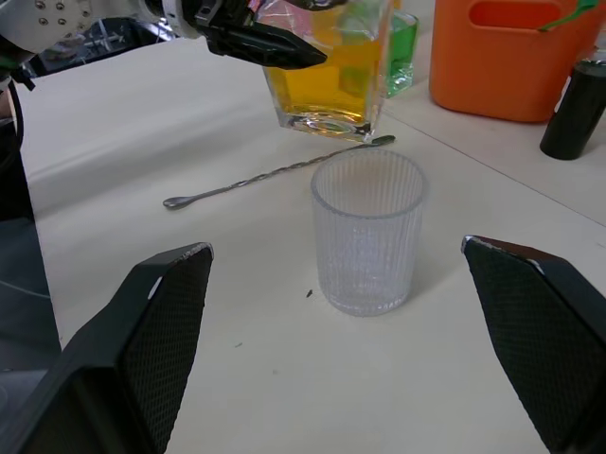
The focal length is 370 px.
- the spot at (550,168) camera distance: 0.351m
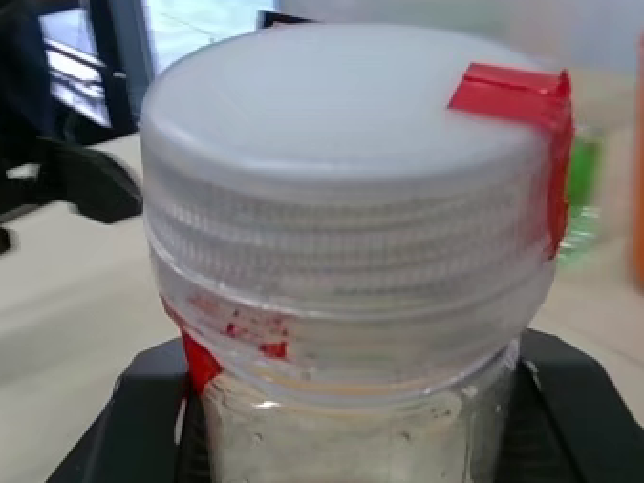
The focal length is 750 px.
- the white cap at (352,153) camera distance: 0.058m
